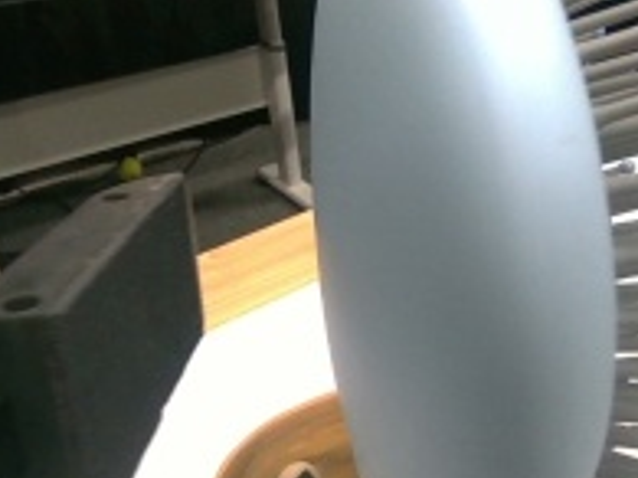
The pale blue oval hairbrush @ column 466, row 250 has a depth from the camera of 7.1 centimeters.
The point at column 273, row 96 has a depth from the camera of 173.1 centimeters.
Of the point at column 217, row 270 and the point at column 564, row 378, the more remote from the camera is the point at column 217, row 270.
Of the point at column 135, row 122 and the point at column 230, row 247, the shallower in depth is the point at column 230, row 247.
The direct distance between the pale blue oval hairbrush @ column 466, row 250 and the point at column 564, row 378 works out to 1.6 centimeters.
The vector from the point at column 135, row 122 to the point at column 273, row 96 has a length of 31.6 centimeters.
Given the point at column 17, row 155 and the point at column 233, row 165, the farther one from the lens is the point at column 233, row 165.
